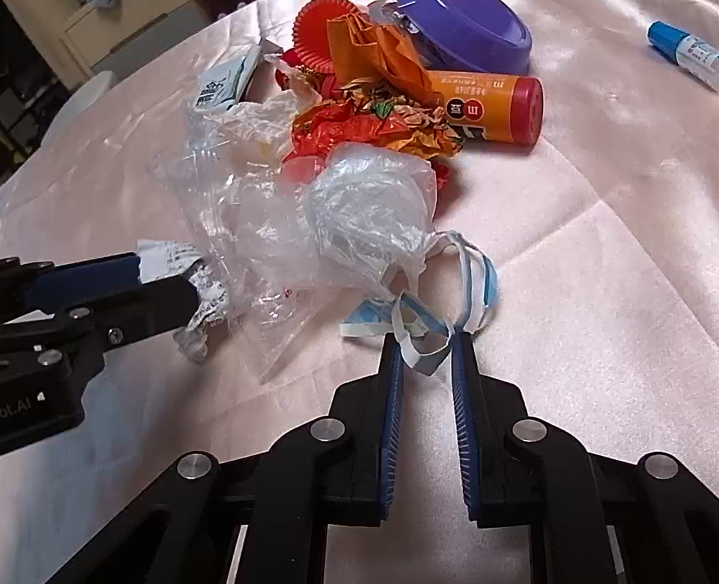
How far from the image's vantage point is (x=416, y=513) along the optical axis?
0.111 m

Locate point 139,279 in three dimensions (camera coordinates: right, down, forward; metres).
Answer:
(-0.098, -0.003, 0.174)

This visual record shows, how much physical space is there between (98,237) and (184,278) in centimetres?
15.3

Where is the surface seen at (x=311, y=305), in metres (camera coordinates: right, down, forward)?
(-0.018, 0.005, 0.158)

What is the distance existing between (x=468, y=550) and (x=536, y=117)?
0.508 ft

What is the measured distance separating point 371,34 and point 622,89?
11.7cm

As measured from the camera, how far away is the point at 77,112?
40.52 inches

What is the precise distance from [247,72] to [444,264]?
0.177 m

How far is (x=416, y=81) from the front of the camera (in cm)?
14.5

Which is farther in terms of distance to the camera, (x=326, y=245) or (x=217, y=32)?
(x=217, y=32)

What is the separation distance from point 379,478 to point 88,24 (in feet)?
5.433

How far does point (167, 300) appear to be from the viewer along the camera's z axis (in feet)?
0.464

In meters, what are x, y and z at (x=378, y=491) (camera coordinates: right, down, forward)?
(0.002, 0.034, 0.069)

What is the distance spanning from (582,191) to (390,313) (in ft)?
0.272

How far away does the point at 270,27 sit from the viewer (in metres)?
0.325

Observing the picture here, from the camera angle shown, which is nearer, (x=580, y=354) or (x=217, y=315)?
(x=580, y=354)

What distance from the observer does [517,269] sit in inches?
5.34

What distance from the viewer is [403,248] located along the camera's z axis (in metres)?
0.112

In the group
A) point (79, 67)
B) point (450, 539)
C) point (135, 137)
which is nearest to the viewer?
point (450, 539)

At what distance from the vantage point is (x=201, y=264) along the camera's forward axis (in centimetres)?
16.1

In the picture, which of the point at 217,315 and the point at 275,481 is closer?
the point at 275,481

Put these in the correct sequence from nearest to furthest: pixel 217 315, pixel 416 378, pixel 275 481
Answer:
pixel 275 481
pixel 416 378
pixel 217 315

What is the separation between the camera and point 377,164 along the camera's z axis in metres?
0.120
